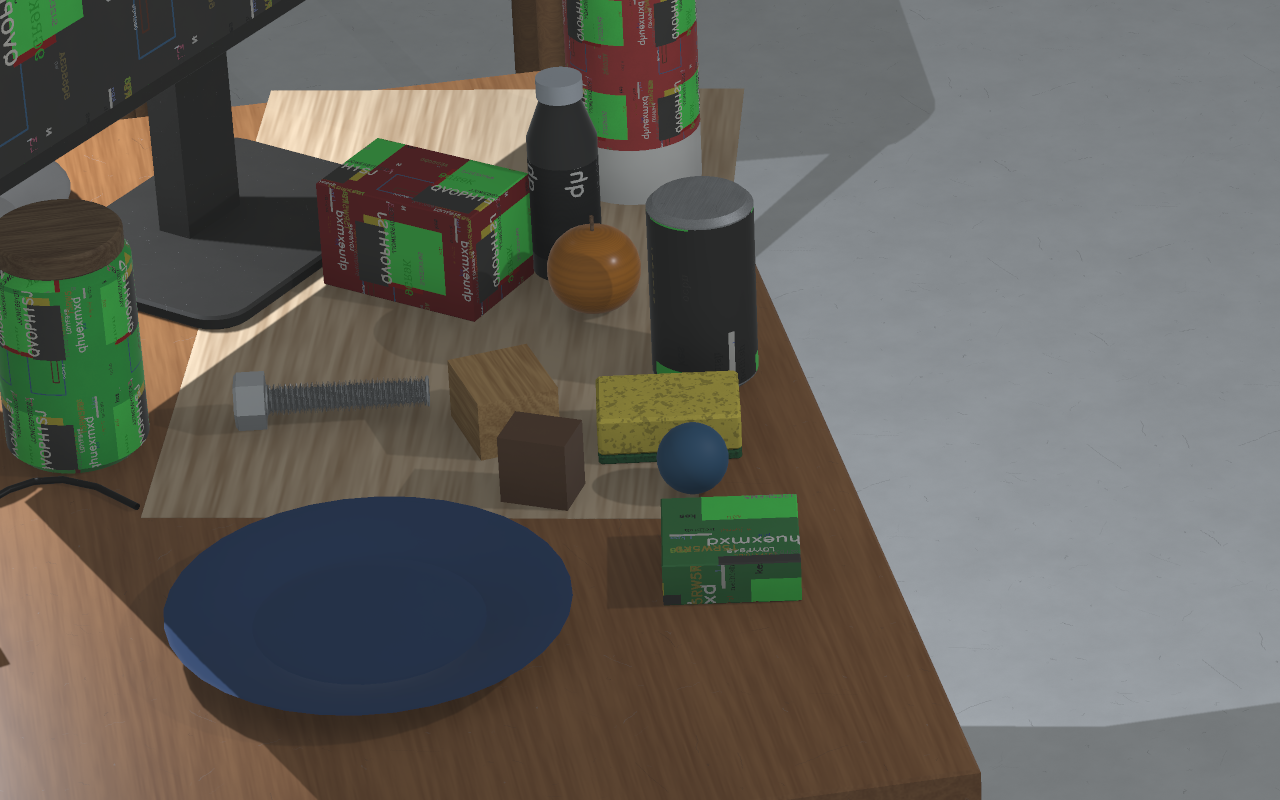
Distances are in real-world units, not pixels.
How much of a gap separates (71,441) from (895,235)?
1.80 metres

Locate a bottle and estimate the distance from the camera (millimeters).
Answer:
[560, 162], 3037 millimeters

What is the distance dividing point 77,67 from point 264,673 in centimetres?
48.3

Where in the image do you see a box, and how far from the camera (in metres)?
[425,229], 3.024 metres

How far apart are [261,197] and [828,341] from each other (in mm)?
1294

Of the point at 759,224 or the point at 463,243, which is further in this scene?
the point at 759,224

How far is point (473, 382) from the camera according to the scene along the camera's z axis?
113.84 inches

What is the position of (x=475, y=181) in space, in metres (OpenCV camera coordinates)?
(-0.105, -0.139, 3.047)

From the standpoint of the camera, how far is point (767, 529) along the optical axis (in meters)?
2.75

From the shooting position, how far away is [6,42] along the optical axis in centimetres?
290.0

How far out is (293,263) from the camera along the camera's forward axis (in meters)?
3.10

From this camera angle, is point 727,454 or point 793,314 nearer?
point 727,454

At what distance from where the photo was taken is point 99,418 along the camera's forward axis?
287.4 centimetres

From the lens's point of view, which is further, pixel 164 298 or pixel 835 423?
pixel 835 423

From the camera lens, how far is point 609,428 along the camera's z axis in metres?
2.87

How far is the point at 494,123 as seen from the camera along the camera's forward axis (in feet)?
10.78

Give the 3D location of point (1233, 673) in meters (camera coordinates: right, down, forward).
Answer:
(0.484, 0.223, 3.891)

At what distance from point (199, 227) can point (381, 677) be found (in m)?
0.55

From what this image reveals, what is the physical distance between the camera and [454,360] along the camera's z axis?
291.6 cm
